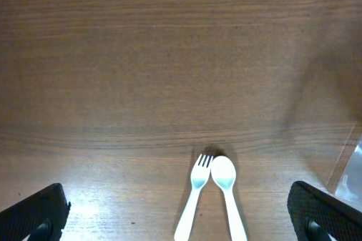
Sideways adjustment for the fork at 192,193? Right by 18 mm
Depth to the fork at 192,193, please. 337 mm
